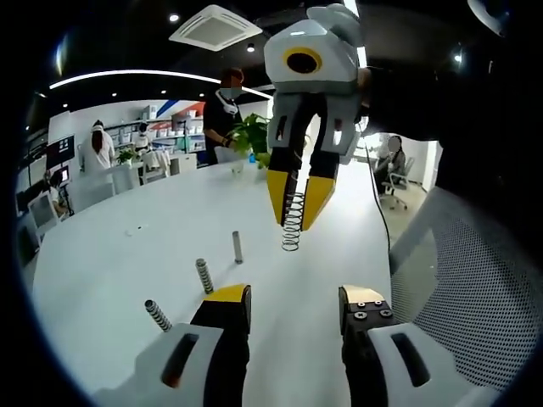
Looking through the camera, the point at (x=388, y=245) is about 13.4 inches away.
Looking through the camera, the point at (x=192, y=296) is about 8.0 inches away.
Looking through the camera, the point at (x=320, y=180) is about 5.5 inches away.
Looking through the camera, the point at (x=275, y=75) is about 4.8 inches away.
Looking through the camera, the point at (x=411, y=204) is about 114.0 inches away.
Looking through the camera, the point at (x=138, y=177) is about 71.2 inches away.
